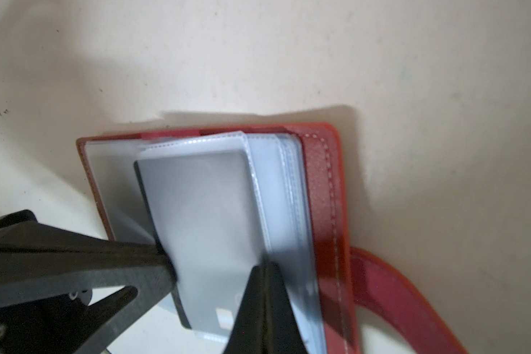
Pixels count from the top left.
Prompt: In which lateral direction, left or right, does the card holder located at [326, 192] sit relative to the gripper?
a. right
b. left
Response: a. right

